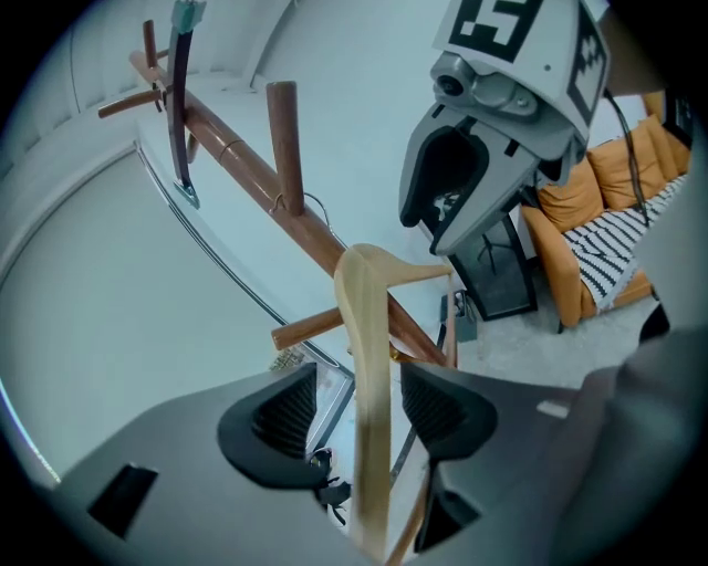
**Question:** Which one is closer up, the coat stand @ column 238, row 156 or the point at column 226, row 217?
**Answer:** the coat stand @ column 238, row 156

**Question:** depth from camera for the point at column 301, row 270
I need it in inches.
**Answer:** 28.0 in

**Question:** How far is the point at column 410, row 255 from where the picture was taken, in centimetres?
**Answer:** 126.9 cm

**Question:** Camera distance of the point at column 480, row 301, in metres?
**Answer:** 1.020 m

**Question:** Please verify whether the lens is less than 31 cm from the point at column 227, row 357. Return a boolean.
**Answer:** false

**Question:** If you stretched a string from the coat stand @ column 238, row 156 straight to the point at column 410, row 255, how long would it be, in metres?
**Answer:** 1.287 m

